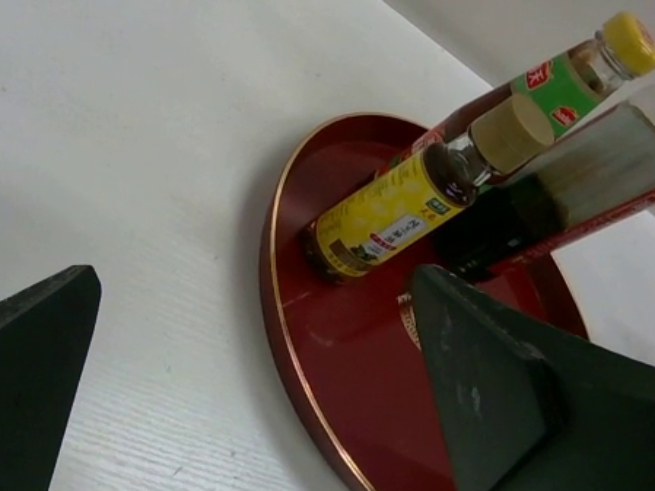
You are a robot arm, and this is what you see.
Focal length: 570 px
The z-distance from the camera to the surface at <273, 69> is 16.3 inches.
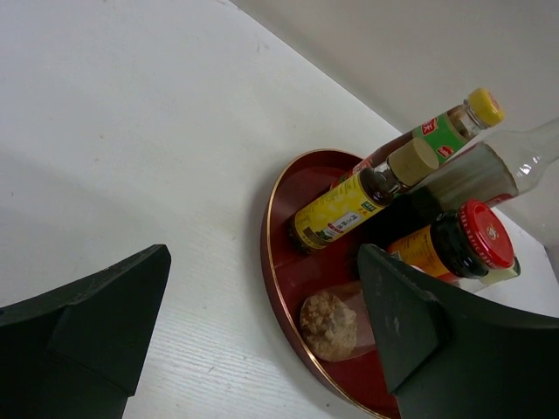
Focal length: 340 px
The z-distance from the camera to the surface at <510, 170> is 12.5 inches.
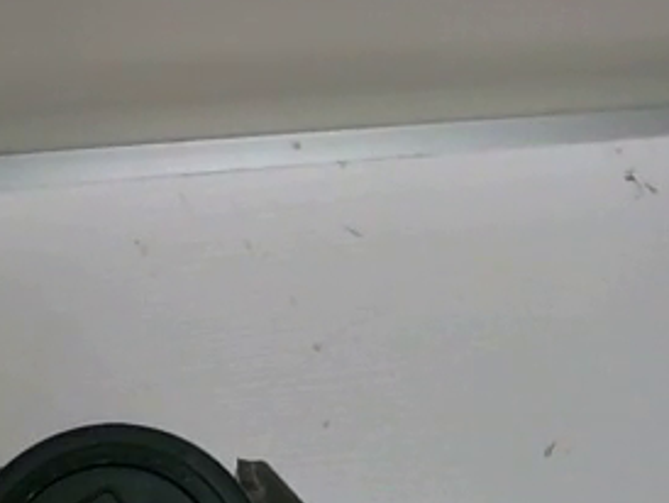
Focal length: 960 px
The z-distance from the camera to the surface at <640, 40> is 17.9 inches.
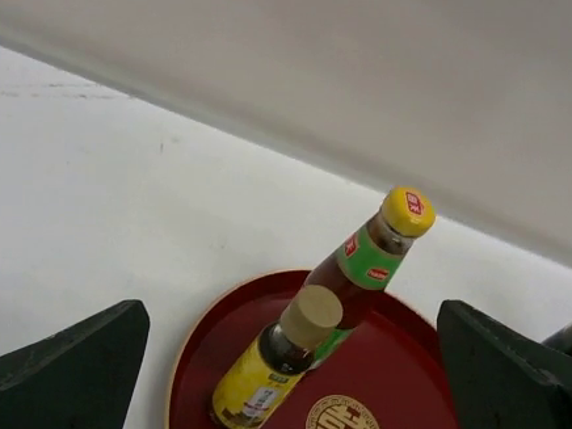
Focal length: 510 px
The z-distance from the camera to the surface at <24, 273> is 15.4 inches.
